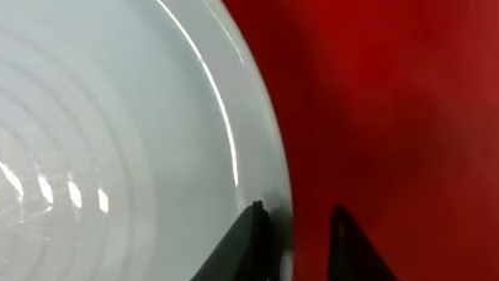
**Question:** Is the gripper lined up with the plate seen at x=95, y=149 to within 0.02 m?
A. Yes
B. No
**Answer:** B

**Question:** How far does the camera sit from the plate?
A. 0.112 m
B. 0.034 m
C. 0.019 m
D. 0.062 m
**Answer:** A

